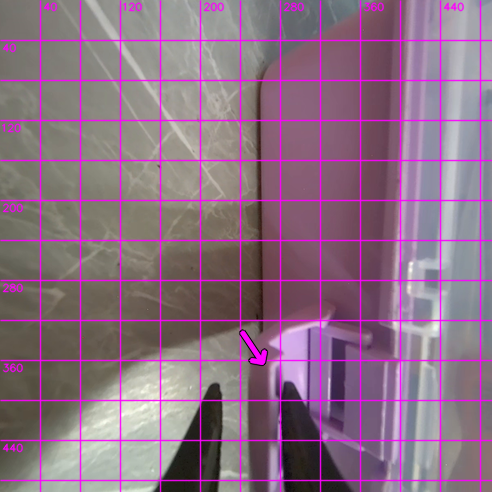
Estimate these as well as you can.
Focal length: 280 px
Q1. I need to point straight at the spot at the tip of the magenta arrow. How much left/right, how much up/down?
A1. 0.4 centimetres right / 2.0 centimetres up.

